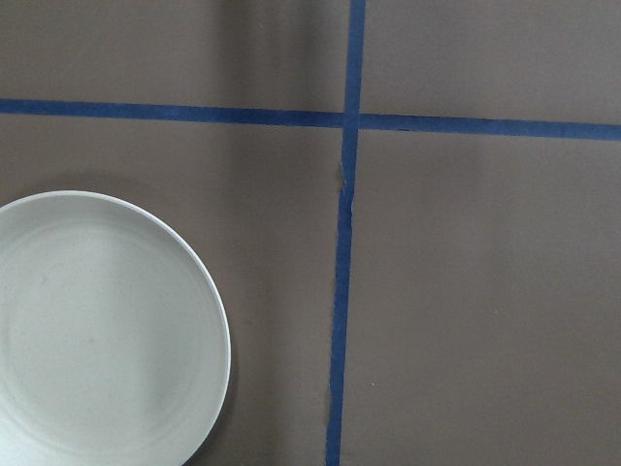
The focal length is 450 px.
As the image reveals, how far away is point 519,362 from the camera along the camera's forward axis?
0.992ft

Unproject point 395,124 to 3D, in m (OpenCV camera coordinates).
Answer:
(0.055, -0.070, 0.294)

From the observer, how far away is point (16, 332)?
12.36 inches

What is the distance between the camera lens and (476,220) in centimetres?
29.6

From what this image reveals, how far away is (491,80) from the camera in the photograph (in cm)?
28.9

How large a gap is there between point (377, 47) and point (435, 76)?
42 mm

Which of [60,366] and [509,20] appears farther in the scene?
[60,366]

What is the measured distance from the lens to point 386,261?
0.987ft

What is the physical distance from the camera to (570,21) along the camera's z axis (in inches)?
11.19

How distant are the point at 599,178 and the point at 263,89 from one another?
0.743 feet

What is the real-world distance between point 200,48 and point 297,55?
0.211 ft

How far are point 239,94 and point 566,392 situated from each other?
0.30 metres

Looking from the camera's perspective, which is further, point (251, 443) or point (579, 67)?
point (251, 443)

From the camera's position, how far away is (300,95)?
295mm

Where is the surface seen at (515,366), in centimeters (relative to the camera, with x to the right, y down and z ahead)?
(13.8, 9.1, 30.3)

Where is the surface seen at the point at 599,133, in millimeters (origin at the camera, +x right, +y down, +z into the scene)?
(185, -63, 289)

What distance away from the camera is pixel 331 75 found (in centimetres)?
29.3

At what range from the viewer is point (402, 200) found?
29.7 centimetres

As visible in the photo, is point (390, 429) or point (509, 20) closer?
point (509, 20)

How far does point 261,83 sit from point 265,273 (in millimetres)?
127

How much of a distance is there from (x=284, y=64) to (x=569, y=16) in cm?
18.4
